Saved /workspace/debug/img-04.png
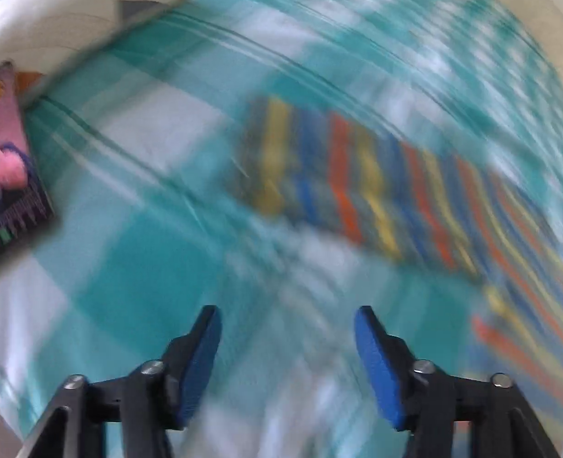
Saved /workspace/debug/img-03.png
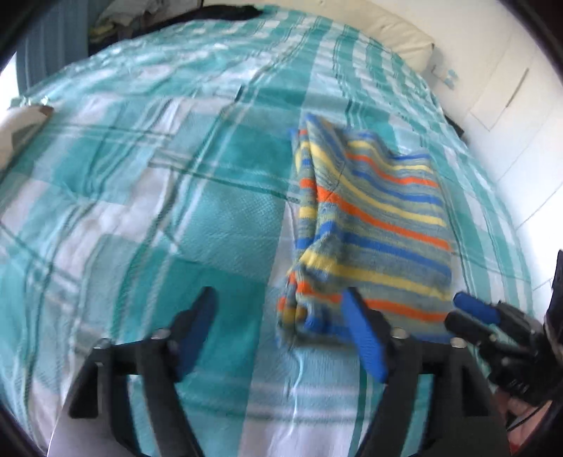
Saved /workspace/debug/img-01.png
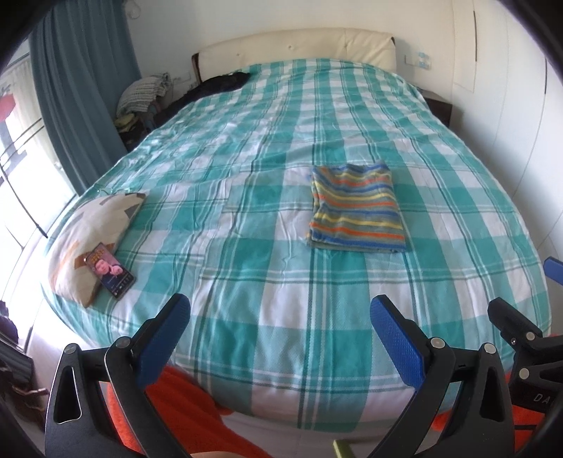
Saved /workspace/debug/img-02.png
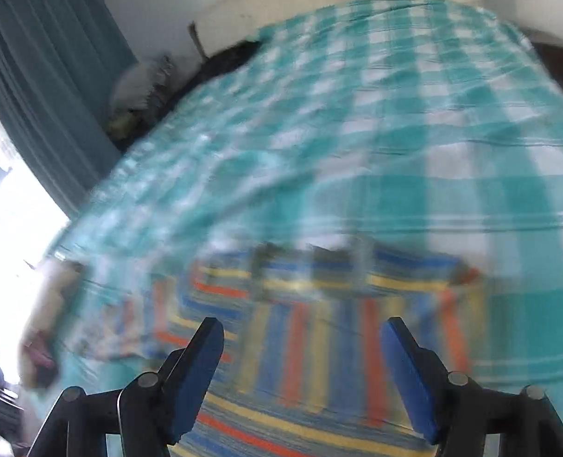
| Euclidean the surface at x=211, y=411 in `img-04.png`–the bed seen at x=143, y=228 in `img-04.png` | 109 millimetres |
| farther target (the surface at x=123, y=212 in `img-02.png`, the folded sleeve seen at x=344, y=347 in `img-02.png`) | the surface at x=123, y=212 in `img-02.png` |
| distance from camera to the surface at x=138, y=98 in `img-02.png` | 1821 millimetres |
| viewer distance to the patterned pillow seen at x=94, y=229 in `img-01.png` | 437 millimetres |
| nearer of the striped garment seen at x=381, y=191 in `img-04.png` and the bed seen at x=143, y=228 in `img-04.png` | the bed |
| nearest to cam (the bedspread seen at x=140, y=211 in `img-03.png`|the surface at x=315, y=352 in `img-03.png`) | the surface at x=315, y=352 in `img-03.png` |
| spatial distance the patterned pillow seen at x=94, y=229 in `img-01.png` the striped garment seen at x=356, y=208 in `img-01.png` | 668 millimetres |
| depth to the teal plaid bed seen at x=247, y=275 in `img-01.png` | 376 millimetres |
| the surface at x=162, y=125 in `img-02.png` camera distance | 1379 millimetres |
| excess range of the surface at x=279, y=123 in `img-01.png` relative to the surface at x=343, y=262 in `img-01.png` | 473 millimetres |
